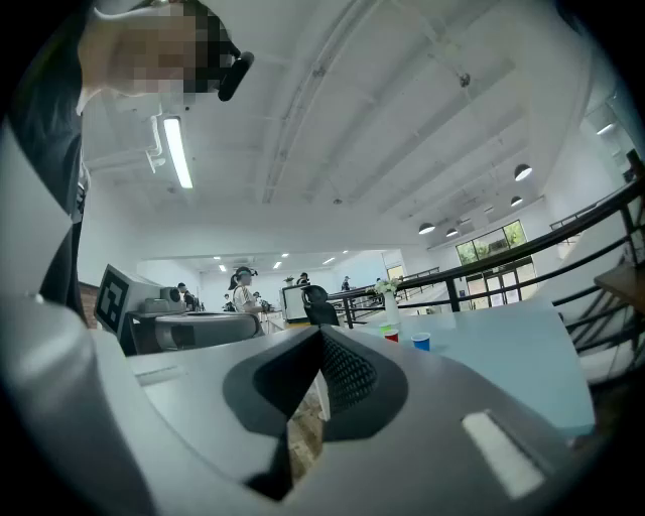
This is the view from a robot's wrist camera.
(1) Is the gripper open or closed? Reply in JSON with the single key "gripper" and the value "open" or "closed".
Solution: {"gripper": "open"}
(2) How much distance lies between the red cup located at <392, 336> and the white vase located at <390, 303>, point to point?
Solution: 0.43 meters
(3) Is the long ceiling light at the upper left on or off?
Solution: The long ceiling light is on.
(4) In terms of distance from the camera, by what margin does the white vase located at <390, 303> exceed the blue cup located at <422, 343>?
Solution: 0.55 meters
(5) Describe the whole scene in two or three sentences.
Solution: A wide-angle camera looks past a grey gripper into a large, bright room with white walls and a white ceiling. Ahead is a pale table with small cups and a vase of flowers, beside a dark curved railing. Several people and some equipment can be seen around the room.
